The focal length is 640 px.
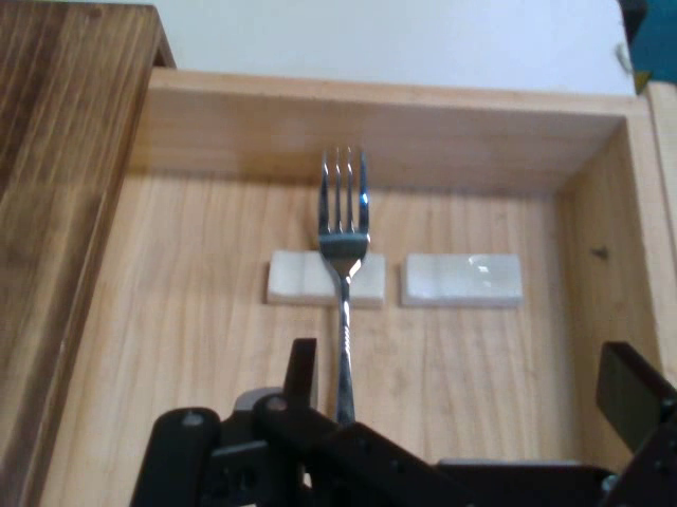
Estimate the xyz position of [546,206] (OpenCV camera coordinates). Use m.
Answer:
(0.144, -0.032, 0.448)

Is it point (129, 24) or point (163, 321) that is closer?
point (129, 24)

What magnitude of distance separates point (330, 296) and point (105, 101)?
17.0 centimetres

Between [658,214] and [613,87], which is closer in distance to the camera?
[658,214]

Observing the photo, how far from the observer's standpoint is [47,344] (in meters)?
0.289

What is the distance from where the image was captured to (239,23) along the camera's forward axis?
0.531 metres

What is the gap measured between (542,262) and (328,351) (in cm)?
15.6

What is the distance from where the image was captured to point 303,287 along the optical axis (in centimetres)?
39.9

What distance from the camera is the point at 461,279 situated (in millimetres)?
405

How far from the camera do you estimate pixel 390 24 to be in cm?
53.6

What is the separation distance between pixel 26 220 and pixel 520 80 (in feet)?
1.244

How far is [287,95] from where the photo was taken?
37.9 centimetres

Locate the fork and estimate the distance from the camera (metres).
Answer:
(345, 255), 0.402 metres

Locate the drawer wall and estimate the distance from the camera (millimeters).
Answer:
(369,133), 403 millimeters

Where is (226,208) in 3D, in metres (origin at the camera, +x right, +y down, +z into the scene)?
(-0.078, -0.031, 0.442)

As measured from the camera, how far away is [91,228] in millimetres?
313

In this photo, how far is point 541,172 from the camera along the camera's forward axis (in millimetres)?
430

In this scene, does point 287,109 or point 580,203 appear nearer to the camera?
point 287,109

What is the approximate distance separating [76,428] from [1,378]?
0.107m
